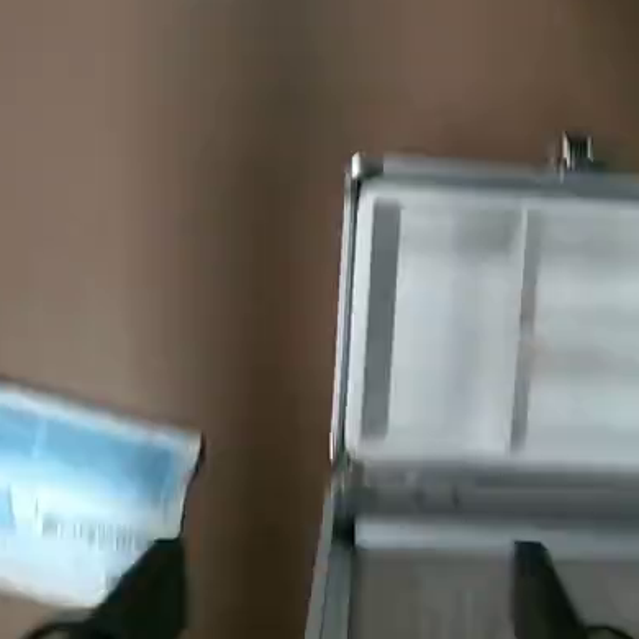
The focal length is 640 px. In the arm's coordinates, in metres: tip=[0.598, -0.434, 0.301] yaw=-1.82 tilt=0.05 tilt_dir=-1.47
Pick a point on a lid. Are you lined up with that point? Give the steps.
Lid: at (552, 323)
Spot straight below the gripper: (359, 408)
Error right in the picture ≈ 0.108 m
Error up in the picture ≈ 0.044 m
Picture right, in the arm's axes = (cos(yaw), sin(yaw)) = (cos(-1.82), sin(-1.82)) = (-0.247, -0.969)
Picture up, in the arm's axes = (-sin(yaw), cos(yaw)) = (0.969, -0.247)
Move = error right × picture right + error up × picture up = 0.108 × (-0.247, -0.969) + 0.044 × (0.969, -0.247) = (0.016, -0.116) m
Goal = tip + move = (0.598, -0.434) + (0.016, -0.116) = (0.614, -0.550) m
Length of the move = √(0.016² + (-0.116)²) = 0.117 m
Lined up (within 0.02 m)? 0.117 ≥ 0.02, so no
